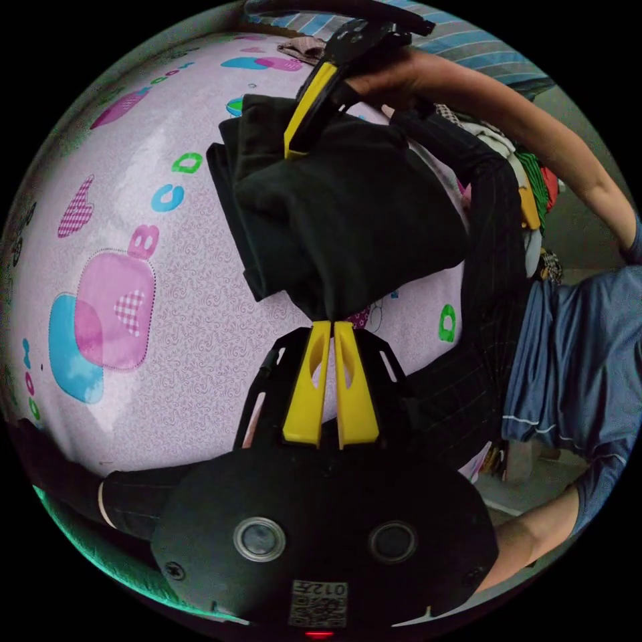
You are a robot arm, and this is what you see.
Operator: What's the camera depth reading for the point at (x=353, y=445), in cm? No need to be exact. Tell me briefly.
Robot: Roughly 6cm from the viewpoint.
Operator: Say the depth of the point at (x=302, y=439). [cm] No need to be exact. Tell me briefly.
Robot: 6cm from the camera.
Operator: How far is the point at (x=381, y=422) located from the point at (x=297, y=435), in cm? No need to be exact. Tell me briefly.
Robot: Approximately 3cm.
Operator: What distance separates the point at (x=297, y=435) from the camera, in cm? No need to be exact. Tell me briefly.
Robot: Estimated at 6cm.
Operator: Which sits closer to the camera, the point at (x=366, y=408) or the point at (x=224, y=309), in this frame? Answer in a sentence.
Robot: The point at (x=366, y=408) is the nearer one.
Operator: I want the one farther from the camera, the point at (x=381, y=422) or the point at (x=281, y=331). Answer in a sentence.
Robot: The point at (x=281, y=331) is the farther one.
